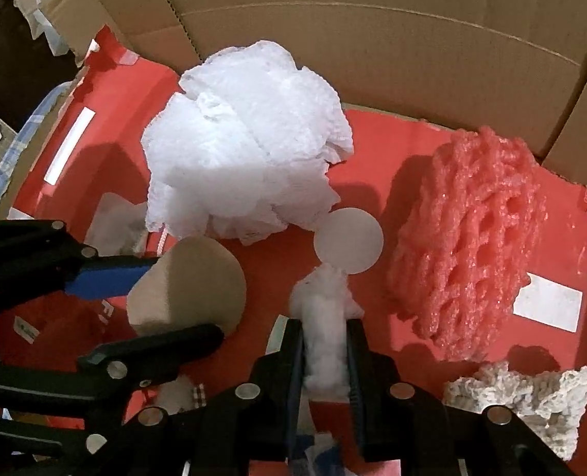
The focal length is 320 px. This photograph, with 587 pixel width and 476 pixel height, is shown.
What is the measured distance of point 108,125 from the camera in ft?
0.598

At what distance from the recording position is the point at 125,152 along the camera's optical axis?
0.186m

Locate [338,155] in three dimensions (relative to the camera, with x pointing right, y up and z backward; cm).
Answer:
(1.9, 3.5, -13.0)

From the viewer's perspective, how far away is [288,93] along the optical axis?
106 millimetres

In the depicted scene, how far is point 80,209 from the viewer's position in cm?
17.4

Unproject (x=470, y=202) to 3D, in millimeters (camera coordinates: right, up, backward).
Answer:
(52, 11, -83)

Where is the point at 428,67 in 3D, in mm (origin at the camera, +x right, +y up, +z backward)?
(58, 77, -118)

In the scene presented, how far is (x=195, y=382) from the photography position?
5.27 inches

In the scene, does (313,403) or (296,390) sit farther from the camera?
(313,403)

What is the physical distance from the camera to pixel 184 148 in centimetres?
10.4

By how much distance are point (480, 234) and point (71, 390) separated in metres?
0.134

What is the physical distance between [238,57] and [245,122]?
3.1 cm

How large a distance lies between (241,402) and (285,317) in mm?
61

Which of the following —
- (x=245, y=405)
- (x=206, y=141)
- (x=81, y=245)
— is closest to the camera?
(x=245, y=405)

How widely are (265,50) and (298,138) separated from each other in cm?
4.6

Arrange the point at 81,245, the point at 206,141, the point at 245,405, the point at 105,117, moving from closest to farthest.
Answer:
the point at 245,405
the point at 206,141
the point at 81,245
the point at 105,117

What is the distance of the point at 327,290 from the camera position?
0.374ft

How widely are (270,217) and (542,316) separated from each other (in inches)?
5.01

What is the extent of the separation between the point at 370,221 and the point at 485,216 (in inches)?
2.55

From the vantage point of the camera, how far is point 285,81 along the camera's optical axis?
0.107 meters

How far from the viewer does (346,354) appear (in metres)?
0.101

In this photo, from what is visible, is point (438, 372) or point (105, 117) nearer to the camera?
point (438, 372)

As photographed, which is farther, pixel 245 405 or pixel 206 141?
pixel 206 141
